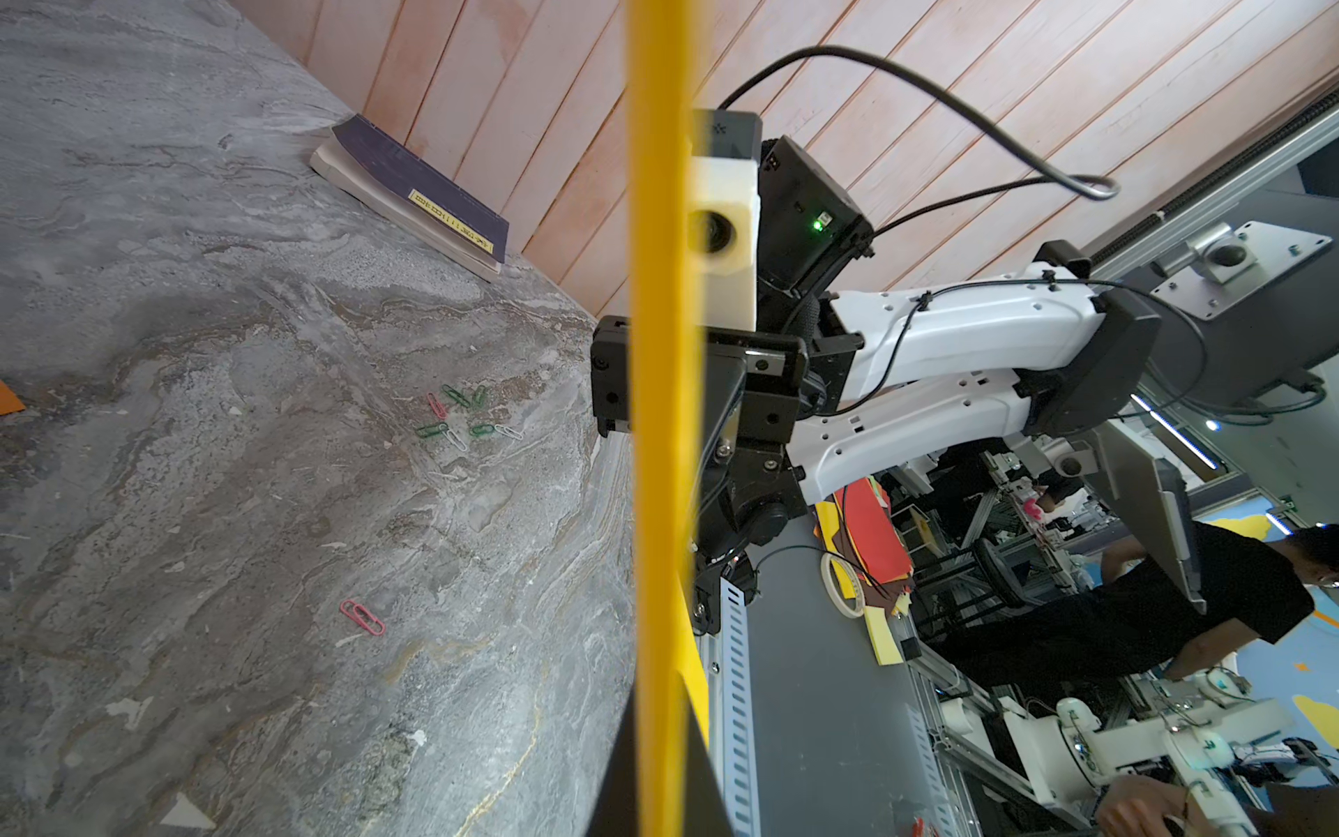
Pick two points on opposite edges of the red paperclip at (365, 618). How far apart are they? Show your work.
Physical span ≈ 2.8 cm
Endpoints: (342, 602), (383, 632)
Span in the image = √((383 − 342)² + (632 − 602)²) = 51 px
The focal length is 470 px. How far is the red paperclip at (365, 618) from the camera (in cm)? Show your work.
Distance from the camera = focal length × physical span ÷ span in the image = 470 × 2.8 ÷ 51 = 25.8 cm
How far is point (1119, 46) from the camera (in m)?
0.498
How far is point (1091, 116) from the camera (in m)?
0.532
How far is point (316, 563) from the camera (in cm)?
27.2
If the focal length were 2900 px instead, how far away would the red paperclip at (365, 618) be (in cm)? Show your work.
Distance from the camera = focal length × physical span ÷ span in the image = 2900 × 2.8 ÷ 51 = 159.2 cm
